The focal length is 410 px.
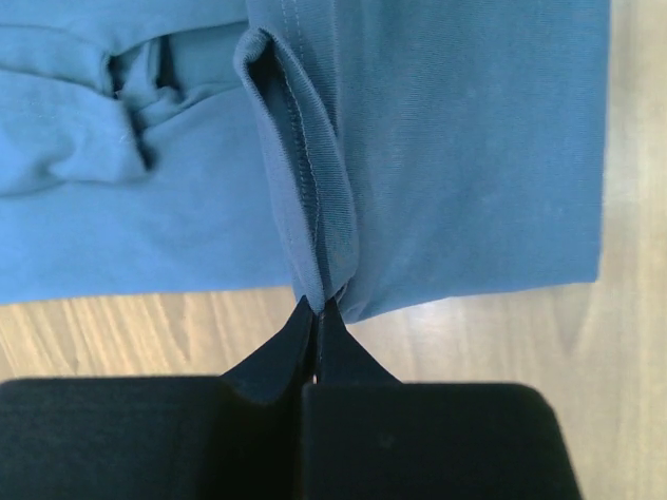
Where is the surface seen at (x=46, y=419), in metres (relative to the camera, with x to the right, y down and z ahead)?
(-0.022, 0.013, 0.031)

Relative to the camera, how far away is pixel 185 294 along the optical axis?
24.7 cm

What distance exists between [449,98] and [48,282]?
26.7 cm

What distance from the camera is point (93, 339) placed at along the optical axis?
0.899ft

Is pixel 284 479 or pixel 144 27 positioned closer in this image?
pixel 284 479

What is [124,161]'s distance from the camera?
223mm

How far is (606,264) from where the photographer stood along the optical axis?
190 millimetres

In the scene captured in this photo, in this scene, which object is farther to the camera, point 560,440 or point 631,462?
point 631,462

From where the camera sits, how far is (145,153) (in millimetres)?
220

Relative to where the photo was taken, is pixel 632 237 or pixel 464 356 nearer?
pixel 632 237

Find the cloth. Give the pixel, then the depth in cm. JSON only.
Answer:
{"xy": [318, 308], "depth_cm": 13.0}

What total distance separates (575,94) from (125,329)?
0.279 meters

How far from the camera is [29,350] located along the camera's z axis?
11.44 inches

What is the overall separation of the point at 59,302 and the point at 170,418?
11.59 inches

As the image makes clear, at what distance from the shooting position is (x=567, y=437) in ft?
0.718

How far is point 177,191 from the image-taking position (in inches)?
8.94

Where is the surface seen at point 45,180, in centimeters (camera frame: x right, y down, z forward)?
(-16.9, -4.1, 24.2)

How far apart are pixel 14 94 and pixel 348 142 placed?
182mm
